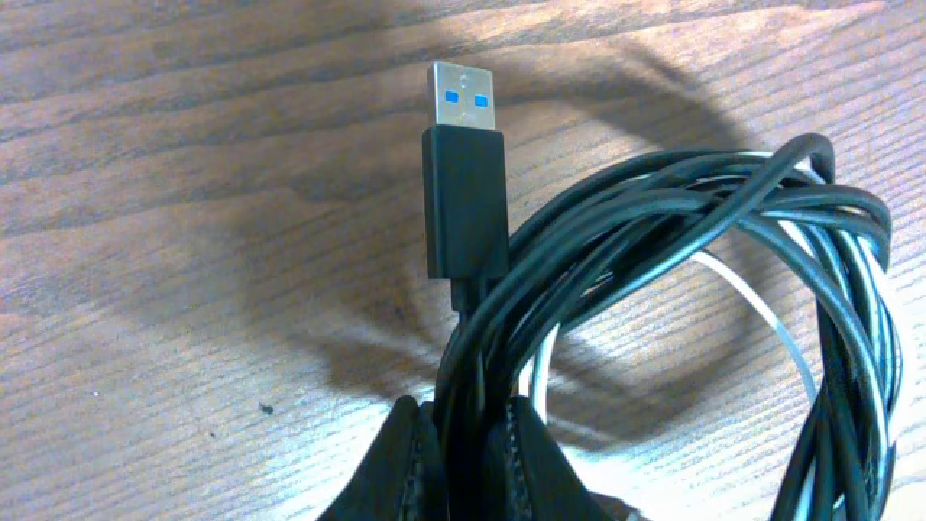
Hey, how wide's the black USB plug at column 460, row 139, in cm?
1.7 cm
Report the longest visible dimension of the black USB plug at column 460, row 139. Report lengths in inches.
1.8 in
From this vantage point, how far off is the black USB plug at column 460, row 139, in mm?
95 mm
